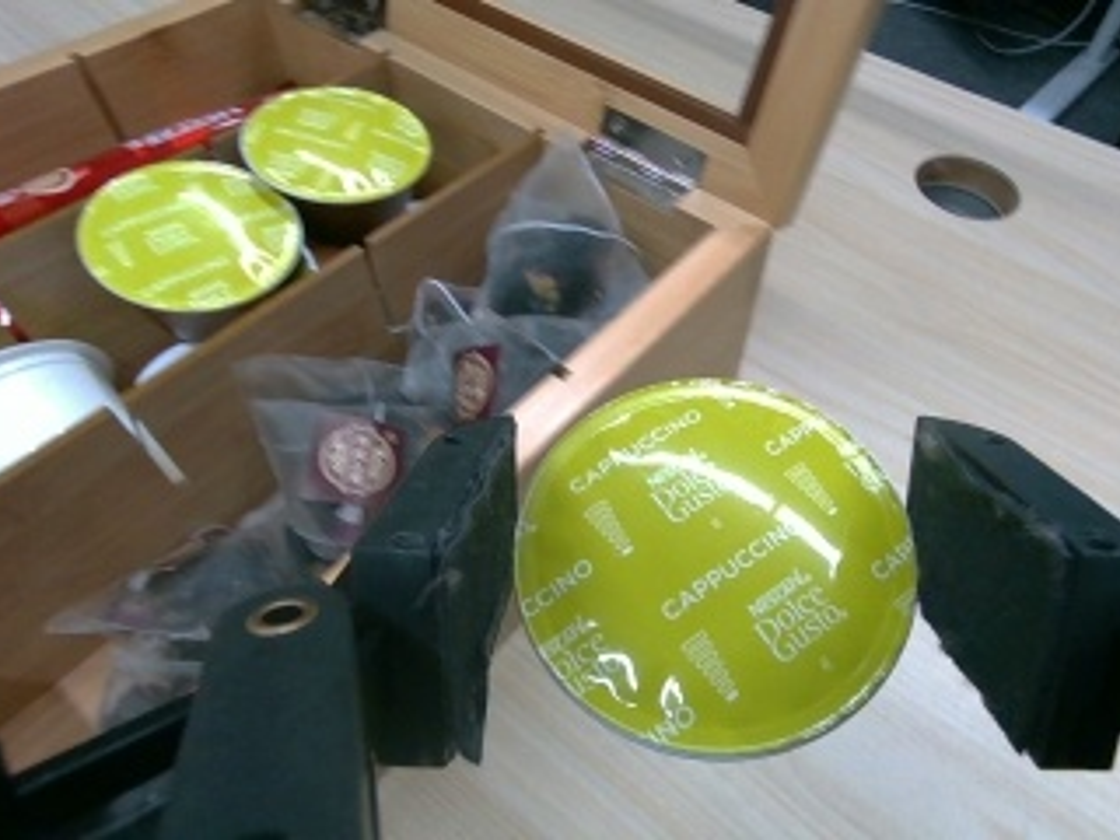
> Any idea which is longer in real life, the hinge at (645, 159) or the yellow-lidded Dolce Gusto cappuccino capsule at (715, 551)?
yellow-lidded Dolce Gusto cappuccino capsule
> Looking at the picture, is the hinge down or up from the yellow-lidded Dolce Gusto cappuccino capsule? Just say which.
up
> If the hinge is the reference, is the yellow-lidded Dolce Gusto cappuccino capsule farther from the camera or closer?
closer
